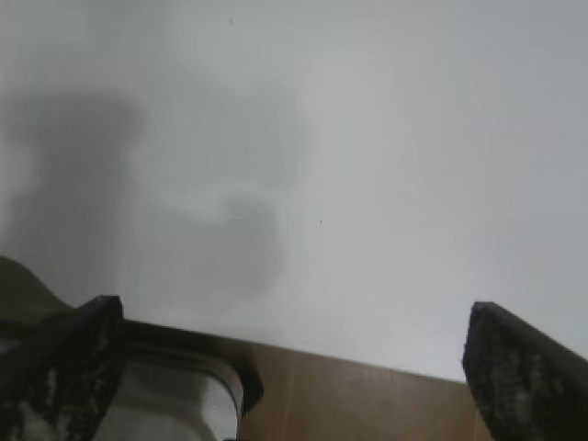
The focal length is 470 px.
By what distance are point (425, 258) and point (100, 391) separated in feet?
0.942

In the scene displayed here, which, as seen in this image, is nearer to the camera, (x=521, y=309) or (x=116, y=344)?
(x=116, y=344)

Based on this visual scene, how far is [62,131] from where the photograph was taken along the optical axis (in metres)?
0.403

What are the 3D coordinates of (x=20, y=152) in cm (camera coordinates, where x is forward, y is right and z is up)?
(39.5, -22.9, 4.8)

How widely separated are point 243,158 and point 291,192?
0.052 meters

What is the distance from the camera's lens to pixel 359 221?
1.212ft

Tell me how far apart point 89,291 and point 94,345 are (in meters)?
0.270

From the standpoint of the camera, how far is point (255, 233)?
36.4 cm

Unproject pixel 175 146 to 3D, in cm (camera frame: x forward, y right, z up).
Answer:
(39.8, -10.3, 5.4)

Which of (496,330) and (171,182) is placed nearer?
(496,330)

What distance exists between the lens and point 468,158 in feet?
1.302

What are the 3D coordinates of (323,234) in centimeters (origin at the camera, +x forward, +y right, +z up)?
(36.4, 2.1, -1.9)

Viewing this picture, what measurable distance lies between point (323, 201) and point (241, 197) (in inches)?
2.62

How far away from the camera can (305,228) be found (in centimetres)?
36.7

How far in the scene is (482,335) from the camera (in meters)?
0.113

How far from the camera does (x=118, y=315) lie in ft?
0.383

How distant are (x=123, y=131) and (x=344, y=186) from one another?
19.4cm

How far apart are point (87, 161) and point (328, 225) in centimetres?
20.5

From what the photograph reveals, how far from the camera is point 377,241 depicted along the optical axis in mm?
363

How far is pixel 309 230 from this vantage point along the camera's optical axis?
1.201 ft
